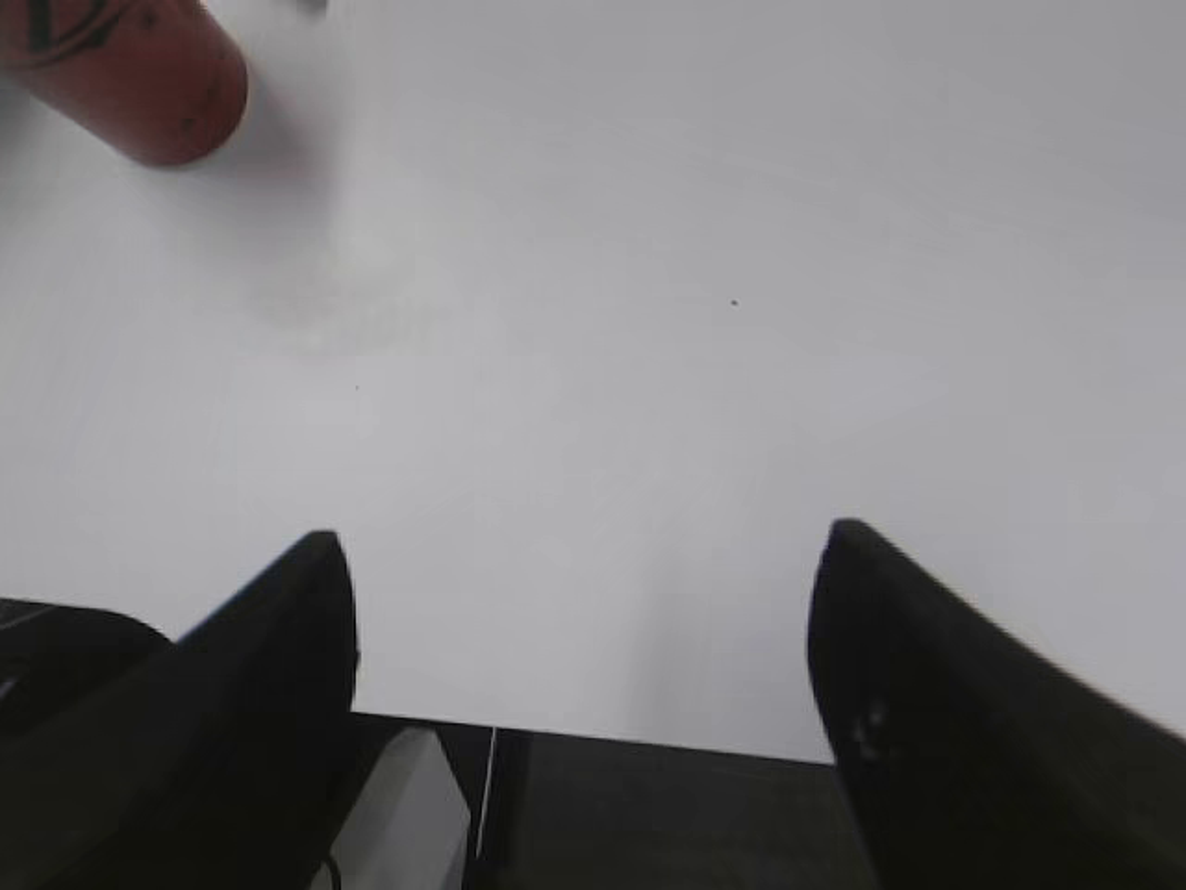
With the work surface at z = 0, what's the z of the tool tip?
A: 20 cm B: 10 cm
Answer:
A
